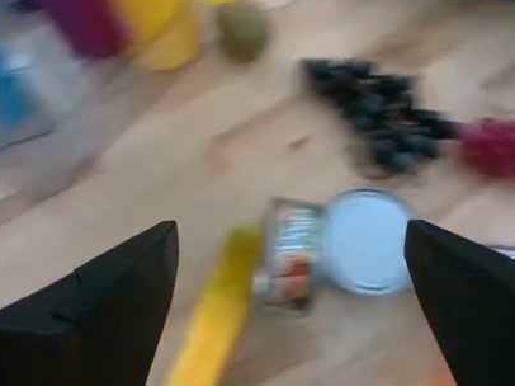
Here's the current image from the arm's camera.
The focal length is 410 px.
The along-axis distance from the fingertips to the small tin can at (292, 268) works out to thirteen centimetres.
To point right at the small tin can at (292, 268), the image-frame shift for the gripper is down.
